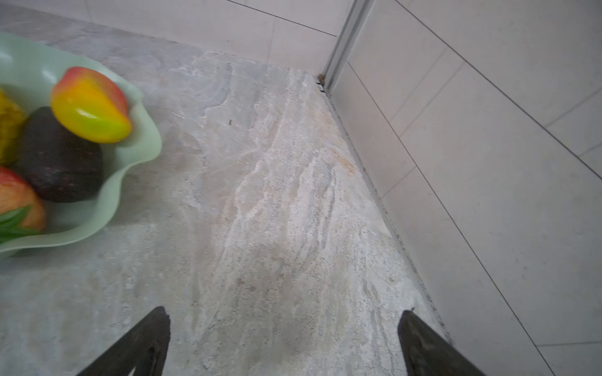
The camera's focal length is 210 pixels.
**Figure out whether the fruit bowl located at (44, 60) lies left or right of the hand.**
left

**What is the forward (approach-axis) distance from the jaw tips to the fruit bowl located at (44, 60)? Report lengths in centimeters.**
17.7

